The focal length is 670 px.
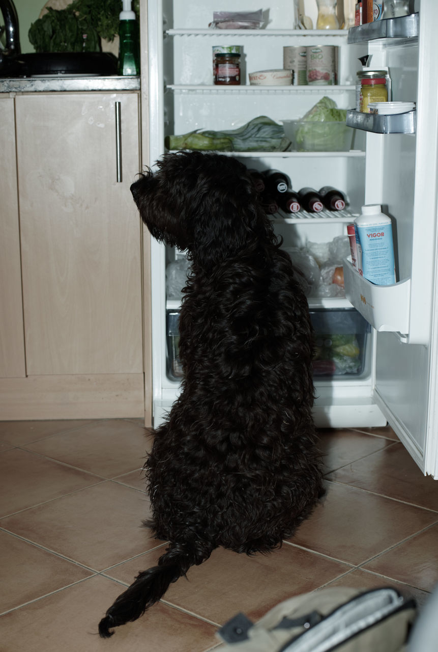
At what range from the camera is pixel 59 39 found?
303cm

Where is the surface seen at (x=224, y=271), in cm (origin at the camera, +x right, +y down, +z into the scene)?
(1, -14, 176)

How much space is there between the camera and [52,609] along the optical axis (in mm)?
1655

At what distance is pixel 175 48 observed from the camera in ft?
9.45

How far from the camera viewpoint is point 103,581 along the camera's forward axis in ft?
5.82

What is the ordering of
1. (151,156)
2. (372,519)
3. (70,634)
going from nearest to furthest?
(70,634) < (372,519) < (151,156)

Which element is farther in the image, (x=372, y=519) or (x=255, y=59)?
(x=255, y=59)

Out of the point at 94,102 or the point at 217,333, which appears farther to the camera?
the point at 94,102

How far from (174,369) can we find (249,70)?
4.45ft

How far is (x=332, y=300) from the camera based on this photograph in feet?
9.17

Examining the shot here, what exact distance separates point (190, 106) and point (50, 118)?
624 millimetres

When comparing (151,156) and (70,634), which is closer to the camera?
(70,634)

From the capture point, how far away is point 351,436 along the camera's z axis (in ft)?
9.13

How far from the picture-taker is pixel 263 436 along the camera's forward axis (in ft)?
5.77

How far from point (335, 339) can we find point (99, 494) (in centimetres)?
124

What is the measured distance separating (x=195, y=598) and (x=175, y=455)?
37 cm

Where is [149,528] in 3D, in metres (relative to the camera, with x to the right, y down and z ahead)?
(-0.21, 0.62, 2.06)

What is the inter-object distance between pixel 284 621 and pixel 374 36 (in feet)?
5.35

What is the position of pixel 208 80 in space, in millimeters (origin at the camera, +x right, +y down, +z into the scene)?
(-44, -1068, 2924)

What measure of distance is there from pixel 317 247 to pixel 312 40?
2.92 feet

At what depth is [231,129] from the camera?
299cm

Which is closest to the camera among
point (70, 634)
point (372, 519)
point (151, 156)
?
point (70, 634)

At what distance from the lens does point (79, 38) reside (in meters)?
3.01
